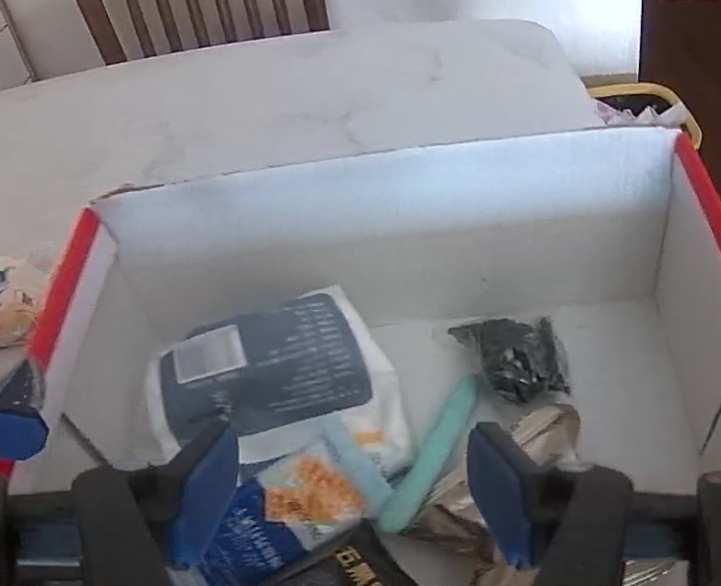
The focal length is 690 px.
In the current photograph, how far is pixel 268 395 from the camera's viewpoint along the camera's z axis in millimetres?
293

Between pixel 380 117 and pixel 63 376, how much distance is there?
327 millimetres

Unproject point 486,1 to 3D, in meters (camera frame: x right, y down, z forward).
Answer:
(0.242, -0.559, 1.223)

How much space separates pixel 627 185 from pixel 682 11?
2.214 meters

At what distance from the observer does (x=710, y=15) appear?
2.015 metres

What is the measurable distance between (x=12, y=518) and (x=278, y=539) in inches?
7.83

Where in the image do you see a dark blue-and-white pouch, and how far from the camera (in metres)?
[270,366], 0.292 metres

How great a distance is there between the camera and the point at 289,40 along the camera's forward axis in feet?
2.048

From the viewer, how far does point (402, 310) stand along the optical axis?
359 millimetres

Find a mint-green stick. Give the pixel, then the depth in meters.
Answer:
[436,448], 0.295 meters

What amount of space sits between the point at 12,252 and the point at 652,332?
44.8 cm

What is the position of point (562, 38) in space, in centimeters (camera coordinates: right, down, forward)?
(40.4, -50.6, 126.6)

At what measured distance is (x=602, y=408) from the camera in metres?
0.312

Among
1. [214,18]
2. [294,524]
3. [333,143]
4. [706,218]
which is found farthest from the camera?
[214,18]

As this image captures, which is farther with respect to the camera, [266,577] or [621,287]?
[621,287]

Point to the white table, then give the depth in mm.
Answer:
(234, 106), 557 mm

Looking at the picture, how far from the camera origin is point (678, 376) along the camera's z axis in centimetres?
30.7

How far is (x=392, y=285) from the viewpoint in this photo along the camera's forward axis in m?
0.347

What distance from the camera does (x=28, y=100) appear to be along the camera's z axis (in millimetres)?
660

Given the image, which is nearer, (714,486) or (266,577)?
(714,486)
